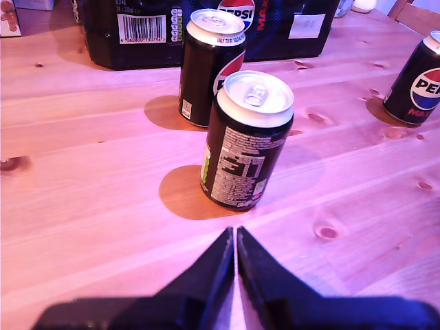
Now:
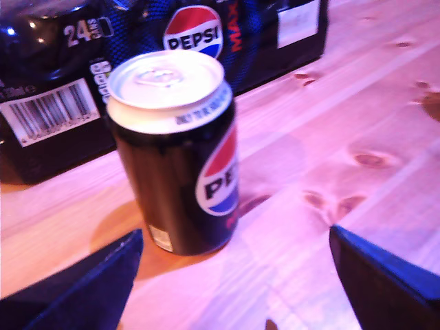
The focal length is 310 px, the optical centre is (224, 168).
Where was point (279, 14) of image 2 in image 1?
[295, 15]
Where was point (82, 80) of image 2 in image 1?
[164, 16]
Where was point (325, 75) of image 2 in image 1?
[315, 68]
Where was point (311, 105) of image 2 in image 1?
[297, 81]
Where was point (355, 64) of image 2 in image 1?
[338, 68]
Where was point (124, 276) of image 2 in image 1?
on the gripper
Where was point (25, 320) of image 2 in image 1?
on the gripper
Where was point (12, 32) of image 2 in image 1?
out of view
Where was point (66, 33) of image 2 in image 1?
out of view
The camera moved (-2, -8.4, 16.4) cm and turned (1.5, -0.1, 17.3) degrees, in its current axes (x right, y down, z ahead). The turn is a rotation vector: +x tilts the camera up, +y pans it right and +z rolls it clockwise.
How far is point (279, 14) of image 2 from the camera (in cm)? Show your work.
In image 1: (295, 15)
Lens distortion: small
Corrected for the turn = (295, 15) rotated by (-1.5, 0.1, -17.3) degrees = (248, 11)
Parallax in x = 248 − 279 = -31 px
Pixels from centre = 248 − 224 = 24 px
Depth = (focal length × move right − pixels from centre × move ahead) / parallax = (310 × (-2) − 24 × 16.4) / (-31) = (-620 − 393.6) / (-31) = -1013.6 / (-31) = 32.7 cm
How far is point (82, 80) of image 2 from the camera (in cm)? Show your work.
In image 1: (164, 16)
Lens distortion: small
Corrected for the turn = (164, 16) rotated by (-1.5, 0.1, -17.3) degrees = (124, 50)
Parallax in x = 124 − 82 = 42 px
Pixels from centre = 124 − 224 = -100 px
Depth = (focal length × move right − pixels from centre × move ahead) / parallax = (310 × (-2) − (-100) × 16.4) / 42 = (-620 − (-1640)) / 42 = 1020 / 42 = 24.3 cm
